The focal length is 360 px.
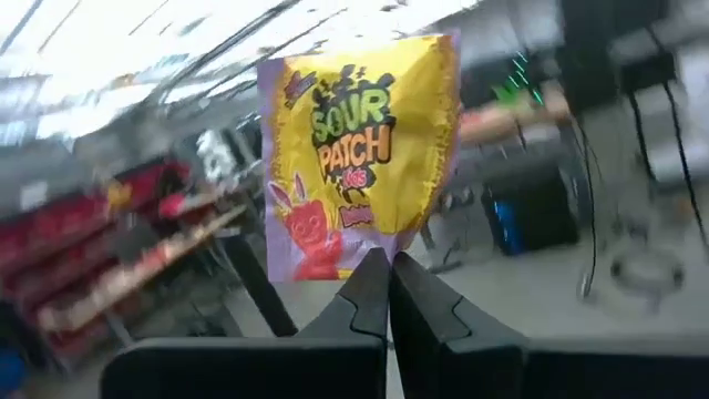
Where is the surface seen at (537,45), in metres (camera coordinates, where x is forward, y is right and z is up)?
(2.550, 1.296, 1.112)

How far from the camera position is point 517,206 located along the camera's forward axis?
2341 millimetres

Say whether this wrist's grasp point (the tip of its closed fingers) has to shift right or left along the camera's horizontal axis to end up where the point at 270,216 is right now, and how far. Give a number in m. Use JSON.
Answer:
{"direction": "left", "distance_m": 0.041}

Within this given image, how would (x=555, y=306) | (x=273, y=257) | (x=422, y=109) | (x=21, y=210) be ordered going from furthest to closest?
(x=21, y=210)
(x=555, y=306)
(x=273, y=257)
(x=422, y=109)

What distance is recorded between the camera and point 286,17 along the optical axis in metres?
3.056

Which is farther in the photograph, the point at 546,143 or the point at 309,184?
the point at 546,143

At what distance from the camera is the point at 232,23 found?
3.151 m

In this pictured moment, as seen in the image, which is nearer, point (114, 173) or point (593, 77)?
point (593, 77)

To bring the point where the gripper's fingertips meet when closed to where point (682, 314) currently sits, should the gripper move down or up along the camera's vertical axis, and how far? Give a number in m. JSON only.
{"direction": "down", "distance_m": 0.470}

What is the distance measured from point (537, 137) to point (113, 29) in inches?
142.51

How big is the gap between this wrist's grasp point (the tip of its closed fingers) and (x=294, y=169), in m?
0.045

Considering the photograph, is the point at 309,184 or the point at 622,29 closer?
the point at 309,184

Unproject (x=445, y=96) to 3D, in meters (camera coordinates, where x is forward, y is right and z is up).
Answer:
(0.107, 0.027, 0.031)

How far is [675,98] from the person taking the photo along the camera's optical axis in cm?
236.3

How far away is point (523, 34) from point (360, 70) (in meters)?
3.067

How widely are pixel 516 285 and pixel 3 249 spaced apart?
4.254 metres

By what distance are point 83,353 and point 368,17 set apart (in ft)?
12.852

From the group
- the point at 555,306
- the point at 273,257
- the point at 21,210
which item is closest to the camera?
the point at 273,257

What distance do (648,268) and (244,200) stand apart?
3441mm

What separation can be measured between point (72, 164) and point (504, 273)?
400.9 centimetres

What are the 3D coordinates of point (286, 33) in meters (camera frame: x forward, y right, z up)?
(3.117, -0.614, 1.461)

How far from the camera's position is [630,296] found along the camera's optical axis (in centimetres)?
172.6

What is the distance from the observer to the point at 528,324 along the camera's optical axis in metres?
1.832

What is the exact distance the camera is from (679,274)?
173.0cm

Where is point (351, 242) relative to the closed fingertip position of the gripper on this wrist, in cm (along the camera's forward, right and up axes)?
(0.5, -1.2, 0.6)

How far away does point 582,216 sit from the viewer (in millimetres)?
2336

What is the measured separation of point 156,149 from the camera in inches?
146.25
